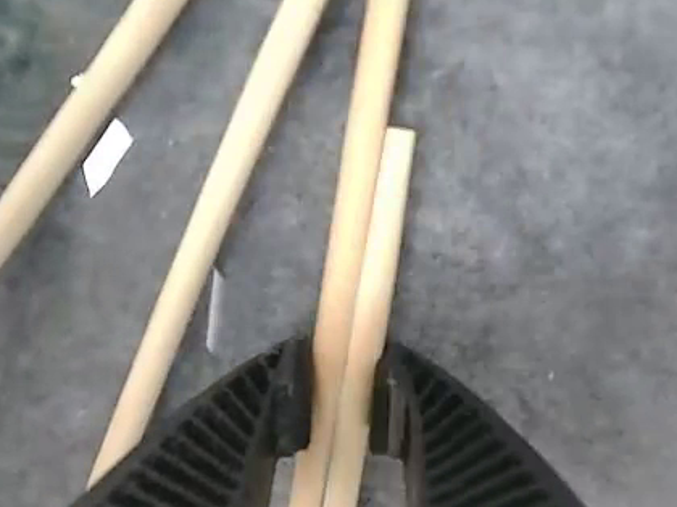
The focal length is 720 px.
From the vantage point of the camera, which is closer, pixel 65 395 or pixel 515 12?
pixel 515 12

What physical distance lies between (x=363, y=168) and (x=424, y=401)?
0.115ft

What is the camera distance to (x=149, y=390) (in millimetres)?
121

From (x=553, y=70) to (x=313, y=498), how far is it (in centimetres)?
7.9

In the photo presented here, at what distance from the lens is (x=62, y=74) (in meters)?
0.110

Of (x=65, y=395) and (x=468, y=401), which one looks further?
(x=65, y=395)

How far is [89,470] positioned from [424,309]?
6.5 centimetres

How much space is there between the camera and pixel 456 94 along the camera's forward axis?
0.106m

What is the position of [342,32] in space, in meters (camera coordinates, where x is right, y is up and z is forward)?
(0.001, 0.032, 0.105)

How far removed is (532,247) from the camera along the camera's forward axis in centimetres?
11.2

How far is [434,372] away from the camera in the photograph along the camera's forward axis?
107 millimetres

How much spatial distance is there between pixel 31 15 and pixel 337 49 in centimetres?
4.4

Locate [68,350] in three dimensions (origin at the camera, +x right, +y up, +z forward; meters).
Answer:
(-0.044, -0.016, 0.123)

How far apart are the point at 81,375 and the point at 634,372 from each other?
9.1 centimetres

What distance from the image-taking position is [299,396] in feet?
0.357

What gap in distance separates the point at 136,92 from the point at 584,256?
0.072 metres

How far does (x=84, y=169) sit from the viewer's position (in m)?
0.114

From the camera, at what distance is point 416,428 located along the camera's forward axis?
0.327 ft

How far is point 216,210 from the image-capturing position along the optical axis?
11.2cm

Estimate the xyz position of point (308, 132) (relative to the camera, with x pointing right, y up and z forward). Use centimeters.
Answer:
(-0.4, 1.8, 10.9)
